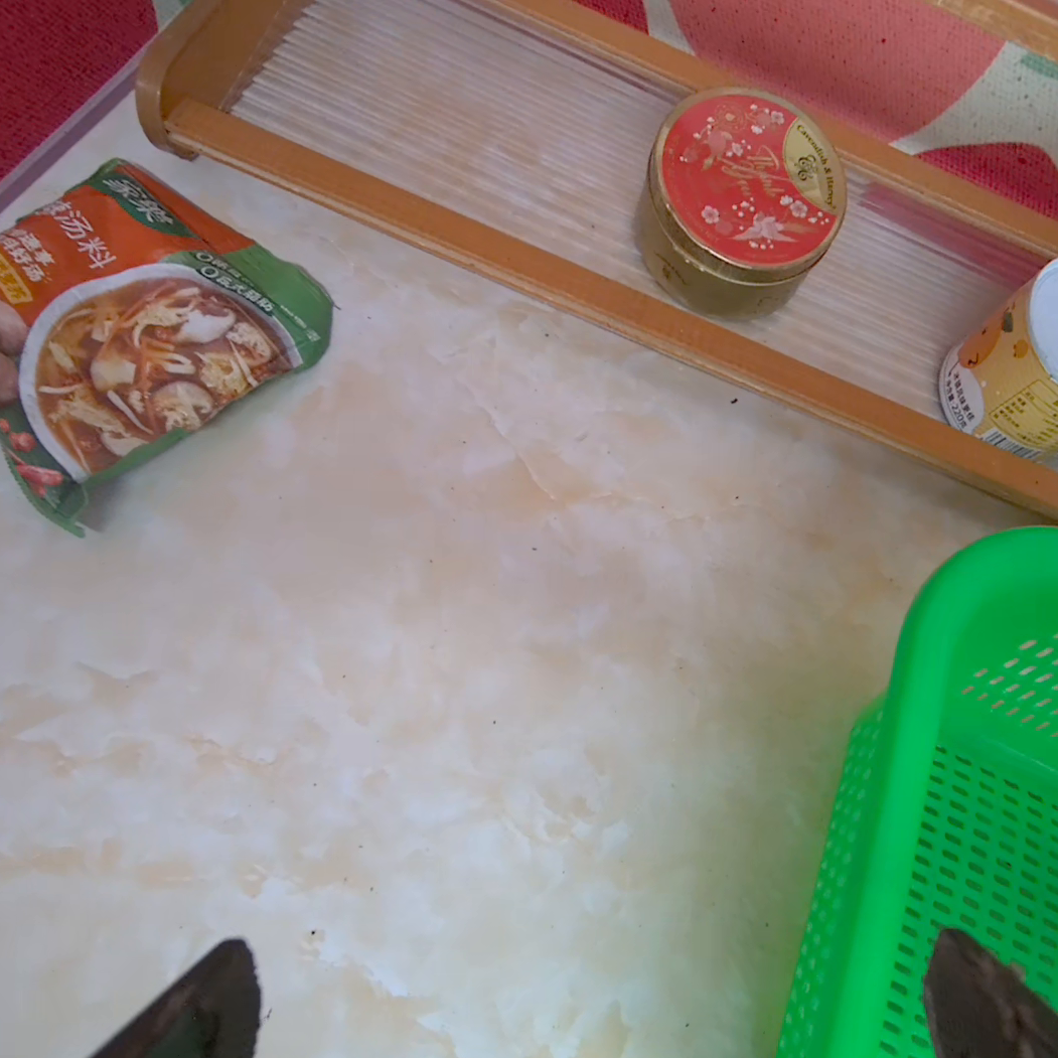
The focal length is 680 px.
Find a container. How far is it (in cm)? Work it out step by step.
Position in the image: (739, 215)
Endpoints: (647, 172), (833, 238)
Apparent size = sqrt((833 - 647)^2 + (238 - 172)^2) = 197 px
True size ≈ 9.4 cm
Distance = focal length * true size / apparent size = 680 * 9.4 / 197 = 32.4 cm
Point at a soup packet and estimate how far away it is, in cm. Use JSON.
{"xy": [121, 316], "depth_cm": 27.0}
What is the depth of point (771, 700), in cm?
29.2
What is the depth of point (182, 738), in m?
0.244
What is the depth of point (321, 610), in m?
0.268
